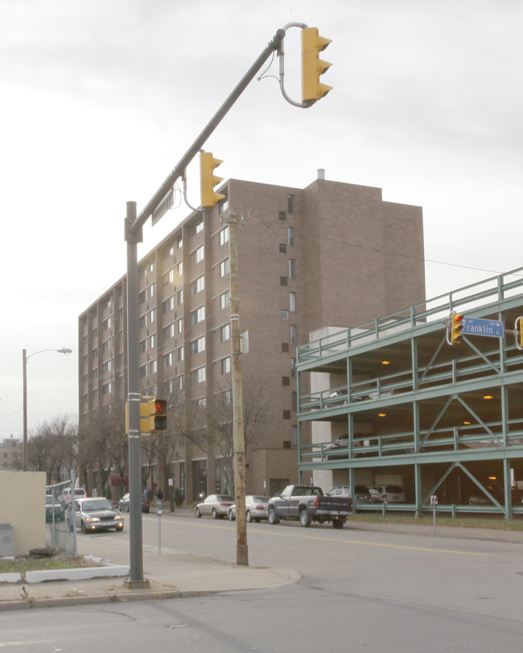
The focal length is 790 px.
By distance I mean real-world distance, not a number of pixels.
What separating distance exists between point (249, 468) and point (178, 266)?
889 inches

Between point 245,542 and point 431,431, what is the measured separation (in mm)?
20817

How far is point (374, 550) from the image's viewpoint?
21.7 meters

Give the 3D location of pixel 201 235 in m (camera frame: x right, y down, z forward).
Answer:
(-5.26, -7.97, 69.62)

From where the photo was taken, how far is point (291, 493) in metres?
35.8

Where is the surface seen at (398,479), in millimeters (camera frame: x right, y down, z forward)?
(8345, 9300, 48312)

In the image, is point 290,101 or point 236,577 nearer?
point 290,101

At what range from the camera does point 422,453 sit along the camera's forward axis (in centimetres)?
3719

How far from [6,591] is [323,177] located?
191ft

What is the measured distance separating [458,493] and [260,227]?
2667 cm

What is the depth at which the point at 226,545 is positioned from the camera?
2484cm

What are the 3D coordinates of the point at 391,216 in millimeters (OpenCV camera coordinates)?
(11361, -9567, 69438)

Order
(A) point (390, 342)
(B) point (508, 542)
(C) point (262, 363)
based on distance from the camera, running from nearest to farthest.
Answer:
1. (B) point (508, 542)
2. (A) point (390, 342)
3. (C) point (262, 363)

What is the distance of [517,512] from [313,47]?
27.1 meters

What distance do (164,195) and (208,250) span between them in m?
55.6

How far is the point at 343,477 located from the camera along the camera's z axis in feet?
162

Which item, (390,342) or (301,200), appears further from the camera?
(301,200)

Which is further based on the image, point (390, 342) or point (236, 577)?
point (390, 342)

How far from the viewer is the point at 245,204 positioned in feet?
209

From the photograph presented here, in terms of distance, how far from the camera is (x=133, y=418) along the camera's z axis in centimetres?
1320

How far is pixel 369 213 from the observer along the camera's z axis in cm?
6619

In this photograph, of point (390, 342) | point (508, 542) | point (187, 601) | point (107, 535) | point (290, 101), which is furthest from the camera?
point (390, 342)

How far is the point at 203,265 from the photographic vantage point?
69.2 meters
